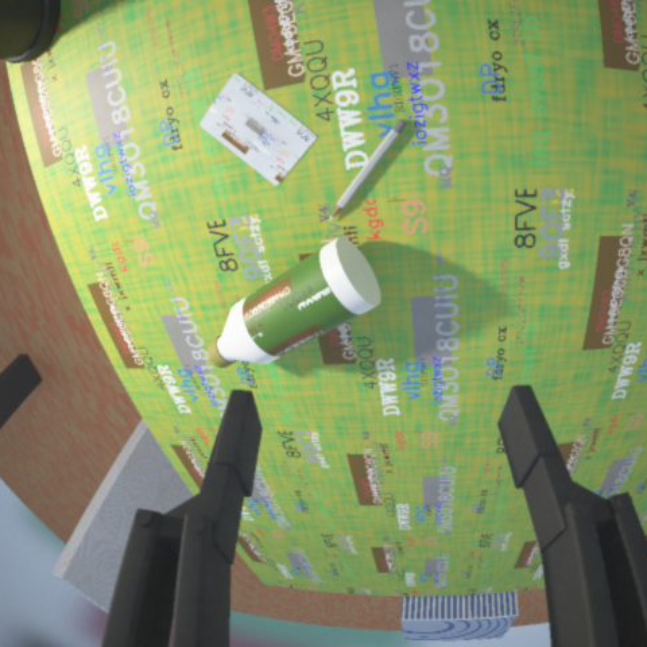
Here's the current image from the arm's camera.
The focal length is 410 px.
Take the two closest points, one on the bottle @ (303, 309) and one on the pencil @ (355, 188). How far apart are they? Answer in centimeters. 1.8 cm
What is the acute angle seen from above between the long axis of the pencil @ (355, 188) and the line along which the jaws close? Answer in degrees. 55 degrees
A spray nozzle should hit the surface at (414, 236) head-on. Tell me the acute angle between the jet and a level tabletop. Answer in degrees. 90 degrees
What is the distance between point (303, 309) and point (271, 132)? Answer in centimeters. 14.2 cm
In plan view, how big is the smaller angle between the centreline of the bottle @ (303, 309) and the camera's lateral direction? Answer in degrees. 37 degrees
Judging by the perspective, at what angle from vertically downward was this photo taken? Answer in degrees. 35 degrees
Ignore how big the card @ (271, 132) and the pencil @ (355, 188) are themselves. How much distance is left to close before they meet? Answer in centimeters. 4.3 cm
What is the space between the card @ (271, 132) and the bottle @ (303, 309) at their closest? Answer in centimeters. 6.4 cm
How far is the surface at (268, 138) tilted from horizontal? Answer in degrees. 0 degrees
